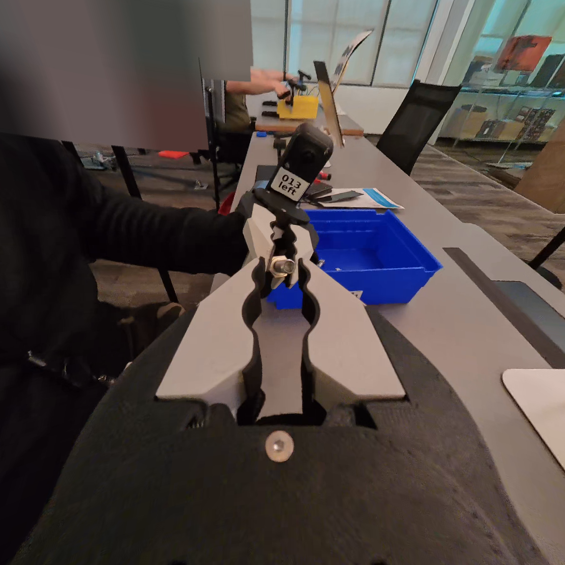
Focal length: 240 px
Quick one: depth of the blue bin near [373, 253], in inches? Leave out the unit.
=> 23.2
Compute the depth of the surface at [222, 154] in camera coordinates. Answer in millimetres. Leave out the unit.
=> 2015
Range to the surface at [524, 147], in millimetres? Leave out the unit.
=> 4242
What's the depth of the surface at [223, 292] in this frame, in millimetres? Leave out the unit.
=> 101
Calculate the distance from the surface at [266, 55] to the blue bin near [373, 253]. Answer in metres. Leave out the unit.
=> 4.928
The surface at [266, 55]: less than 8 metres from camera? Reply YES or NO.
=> YES
